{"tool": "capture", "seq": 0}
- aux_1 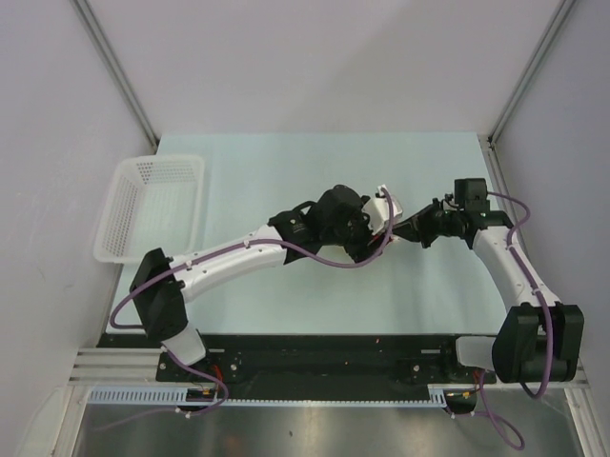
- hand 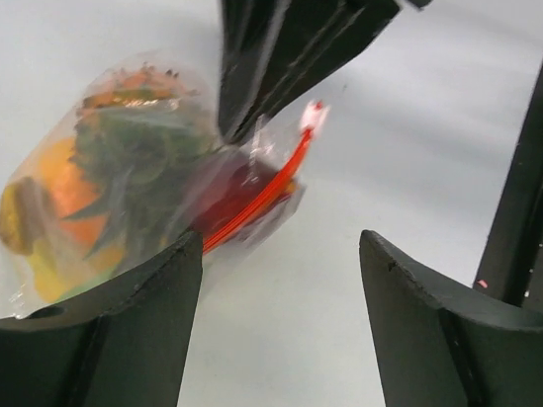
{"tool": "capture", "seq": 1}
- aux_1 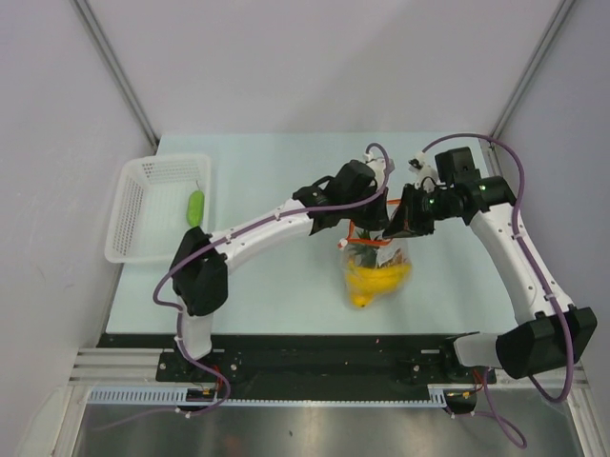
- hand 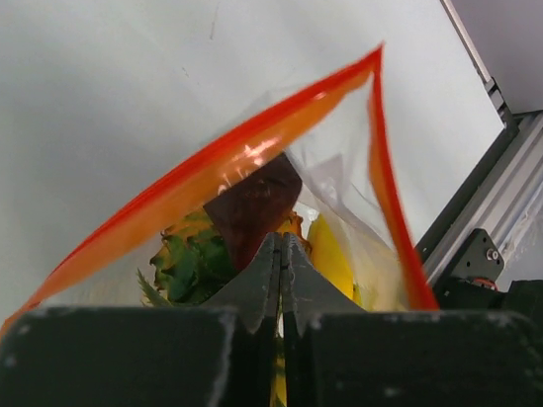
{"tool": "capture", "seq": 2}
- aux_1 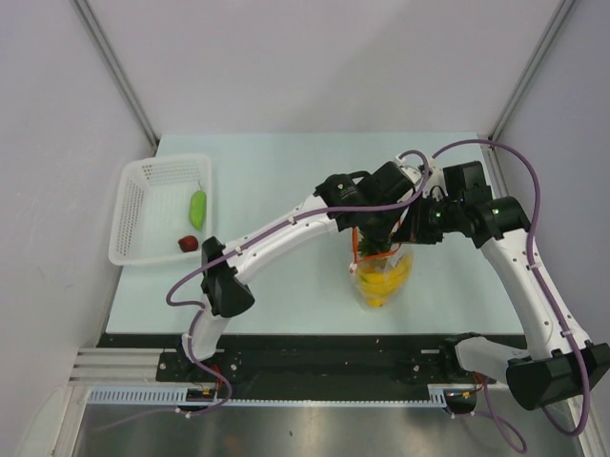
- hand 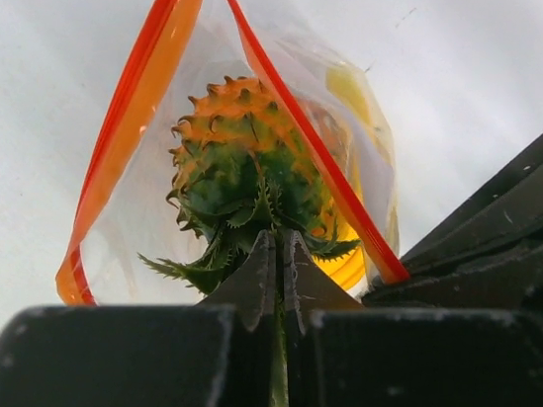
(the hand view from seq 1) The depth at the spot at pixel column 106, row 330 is 3.4 cm.
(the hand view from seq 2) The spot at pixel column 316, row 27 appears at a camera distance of 32.8 cm.
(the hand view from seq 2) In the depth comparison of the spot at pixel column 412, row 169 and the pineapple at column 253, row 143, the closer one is the pineapple at column 253, row 143.
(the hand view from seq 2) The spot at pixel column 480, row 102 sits 35.5 cm from the camera.
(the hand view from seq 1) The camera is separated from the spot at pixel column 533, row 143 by 51.4 cm.
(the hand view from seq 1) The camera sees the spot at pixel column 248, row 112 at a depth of 33.2 cm.
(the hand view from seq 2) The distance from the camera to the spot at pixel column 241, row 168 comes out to 16.8 cm.
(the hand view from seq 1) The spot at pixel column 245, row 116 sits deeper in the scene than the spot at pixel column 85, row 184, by 5.2 cm.
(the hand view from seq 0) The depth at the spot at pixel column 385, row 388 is 11.5 cm.
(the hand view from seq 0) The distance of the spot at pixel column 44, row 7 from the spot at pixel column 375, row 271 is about 43.2 cm.
